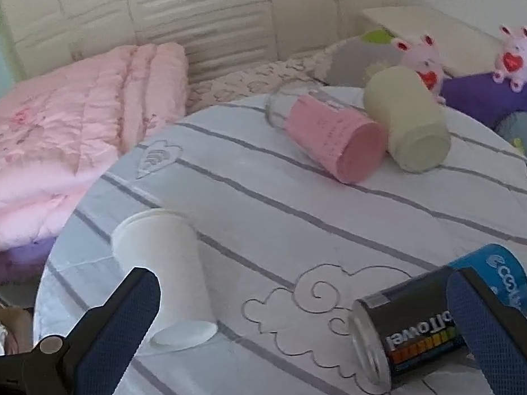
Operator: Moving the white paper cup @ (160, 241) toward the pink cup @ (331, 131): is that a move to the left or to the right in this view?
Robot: right
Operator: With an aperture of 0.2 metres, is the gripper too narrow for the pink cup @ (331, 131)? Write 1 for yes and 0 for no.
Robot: 0
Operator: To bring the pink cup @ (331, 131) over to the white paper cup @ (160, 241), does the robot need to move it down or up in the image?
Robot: down
